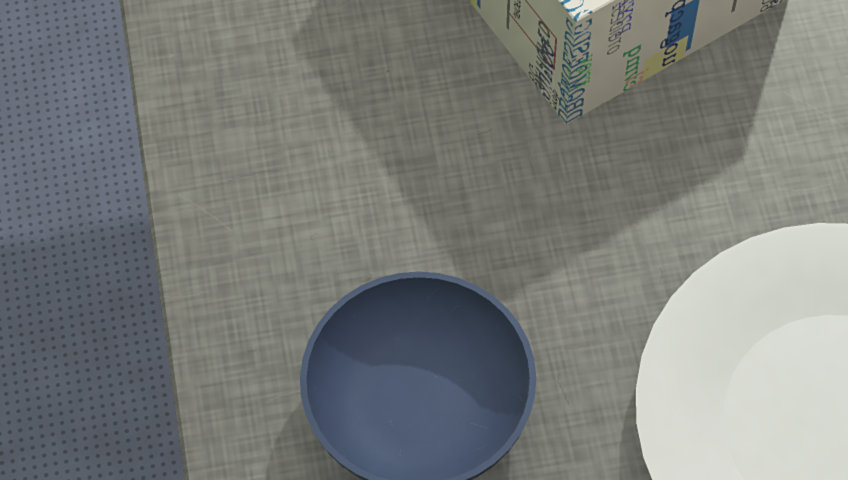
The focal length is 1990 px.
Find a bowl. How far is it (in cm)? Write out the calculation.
Pixel: (418, 379)
Endpoints: (300, 375), (535, 375)
Size in pixels = 535 - 300 = 235 px
Actual size ≈ 10.7 cm
Depth = focal length · actual size / size in pixels = 1990 · 10.7 / 235 = 90.6 cm
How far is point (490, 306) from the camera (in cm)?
92.4
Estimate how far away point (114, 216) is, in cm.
197.3
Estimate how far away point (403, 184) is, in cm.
98.7
